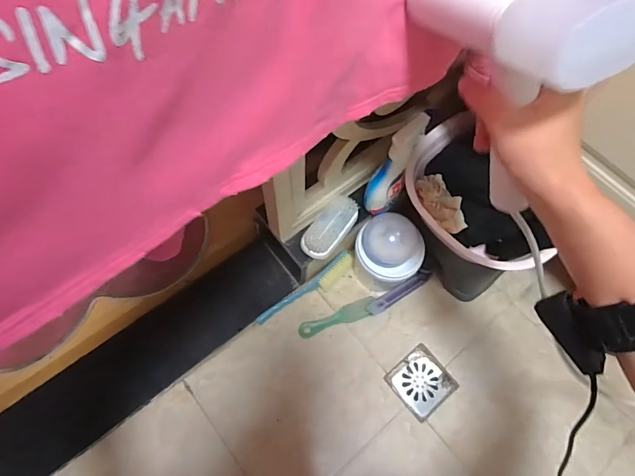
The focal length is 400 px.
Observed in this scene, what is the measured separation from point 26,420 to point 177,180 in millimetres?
662

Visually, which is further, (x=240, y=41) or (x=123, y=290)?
(x=123, y=290)

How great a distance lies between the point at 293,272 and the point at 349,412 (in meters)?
0.294

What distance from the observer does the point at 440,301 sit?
2.687 feet

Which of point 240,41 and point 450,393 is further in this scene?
point 450,393

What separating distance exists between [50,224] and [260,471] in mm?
618

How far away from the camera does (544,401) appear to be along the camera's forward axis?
72.9 centimetres

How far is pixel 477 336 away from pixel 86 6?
0.809 metres

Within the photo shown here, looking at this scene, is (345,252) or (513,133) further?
(345,252)

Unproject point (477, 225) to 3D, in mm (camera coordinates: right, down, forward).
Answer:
(276, -22, 680)

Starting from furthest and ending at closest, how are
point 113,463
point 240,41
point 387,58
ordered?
point 113,463 → point 387,58 → point 240,41

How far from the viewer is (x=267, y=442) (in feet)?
2.305

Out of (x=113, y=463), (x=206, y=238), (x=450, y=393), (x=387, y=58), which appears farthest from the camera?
(x=206, y=238)

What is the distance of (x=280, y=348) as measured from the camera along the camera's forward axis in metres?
0.766

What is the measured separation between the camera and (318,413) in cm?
73.7

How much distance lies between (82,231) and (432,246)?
2.213 feet

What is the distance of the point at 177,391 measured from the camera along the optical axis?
71.6 cm

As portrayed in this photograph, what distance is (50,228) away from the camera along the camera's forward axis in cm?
21.9

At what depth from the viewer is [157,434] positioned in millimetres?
685

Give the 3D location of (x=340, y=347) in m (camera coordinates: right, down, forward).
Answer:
(0.045, 0.214, 0.779)

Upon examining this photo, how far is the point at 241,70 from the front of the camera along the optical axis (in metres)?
0.264

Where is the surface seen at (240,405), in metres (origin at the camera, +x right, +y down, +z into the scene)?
(-0.138, 0.301, 0.716)
